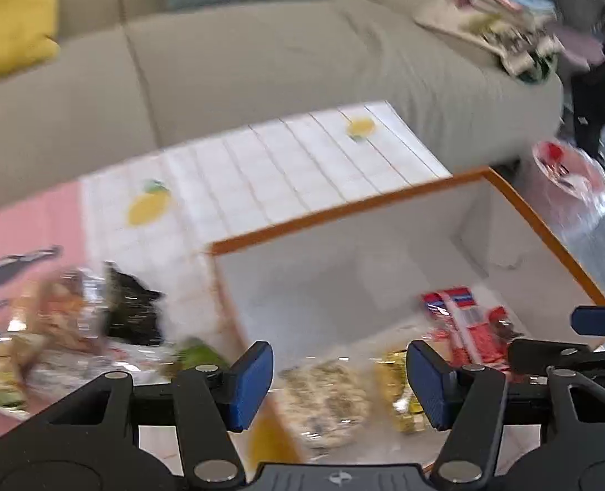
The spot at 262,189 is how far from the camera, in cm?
51.5 cm.

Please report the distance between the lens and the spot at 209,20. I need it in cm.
85.1 cm.

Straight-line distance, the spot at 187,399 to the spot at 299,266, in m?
0.292 m.

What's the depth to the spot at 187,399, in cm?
8.5 cm.

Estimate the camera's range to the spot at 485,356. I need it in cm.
36.6 cm.

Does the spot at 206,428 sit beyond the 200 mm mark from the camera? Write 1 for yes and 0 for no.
0

